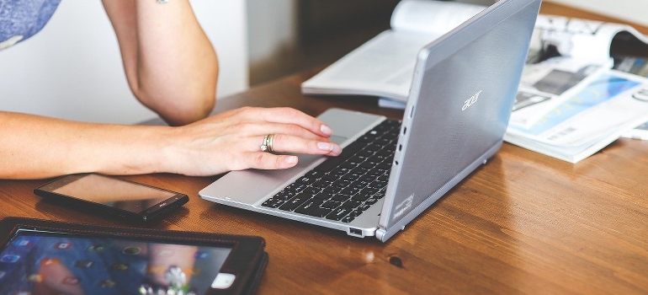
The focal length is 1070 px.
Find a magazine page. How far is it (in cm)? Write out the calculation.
Location: (372, 67)
Edge pixels: (305, 93), (432, 39)
Apparent size = sqrt((432 - 305)**2 + (93 - 39)**2) = 138 px
Physical size ~ 16.9 cm
Distance from the camera = focal length * physical size / apparent size = 1070 * 16.9 / 138 = 131.0 cm
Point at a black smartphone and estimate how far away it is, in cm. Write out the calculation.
Location: (113, 196)
Edge pixels: (34, 190), (183, 203)
Apparent size = sqrt((183 - 34)**2 + (203 - 190)**2) = 150 px
Physical size ~ 13.9 cm
Distance from the camera = focal length * physical size / apparent size = 1070 * 13.9 / 150 = 99.2 cm
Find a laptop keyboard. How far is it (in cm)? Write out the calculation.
Location: (344, 178)
Edge pixels: (267, 206), (400, 127)
Apparent size = sqrt((400 - 267)**2 + (206 - 127)**2) = 155 px
Physical size ~ 14.5 cm
Distance from the camera = focal length * physical size / apparent size = 1070 * 14.5 / 155 = 100.1 cm
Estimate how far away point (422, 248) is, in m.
0.923
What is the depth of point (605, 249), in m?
0.927
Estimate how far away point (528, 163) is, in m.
1.087
